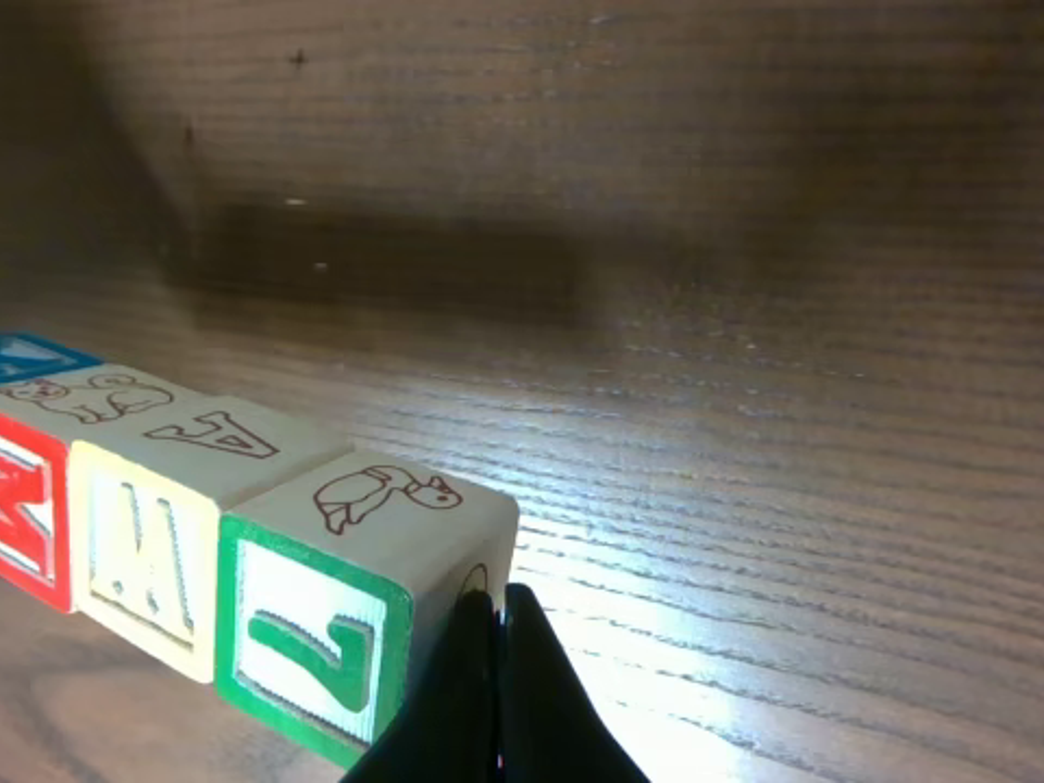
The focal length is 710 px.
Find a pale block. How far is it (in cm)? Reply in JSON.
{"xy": [218, 446], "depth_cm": 10.6}
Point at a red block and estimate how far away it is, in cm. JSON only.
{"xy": [11, 460], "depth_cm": 10.8}
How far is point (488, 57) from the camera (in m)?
0.16
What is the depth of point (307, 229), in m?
0.18
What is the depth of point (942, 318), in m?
0.14
